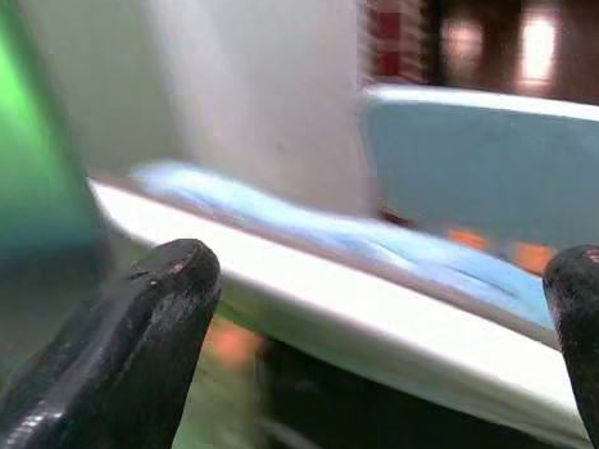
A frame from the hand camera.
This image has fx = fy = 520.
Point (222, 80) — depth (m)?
~0.819 m

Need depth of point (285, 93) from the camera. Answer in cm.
~80.0 cm

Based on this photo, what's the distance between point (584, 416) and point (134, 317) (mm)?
~74 mm

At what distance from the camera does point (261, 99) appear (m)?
~0.817 m

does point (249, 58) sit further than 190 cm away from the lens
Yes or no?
No

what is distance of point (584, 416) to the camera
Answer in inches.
~3.3 in

